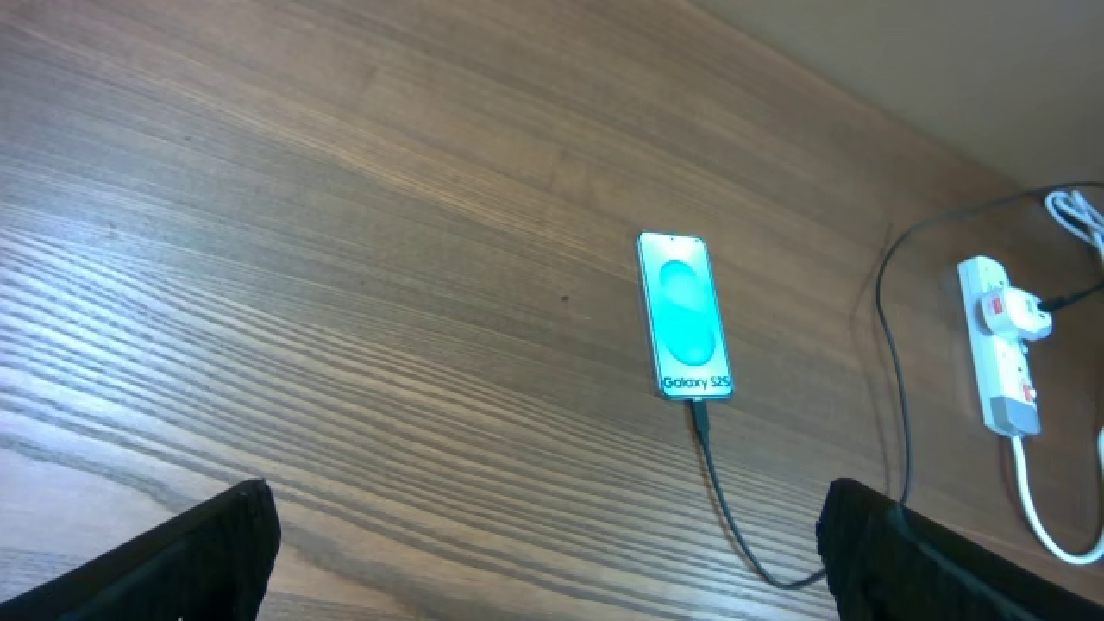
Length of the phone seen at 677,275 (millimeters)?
145 millimeters.
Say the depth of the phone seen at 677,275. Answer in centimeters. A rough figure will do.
48 centimeters.
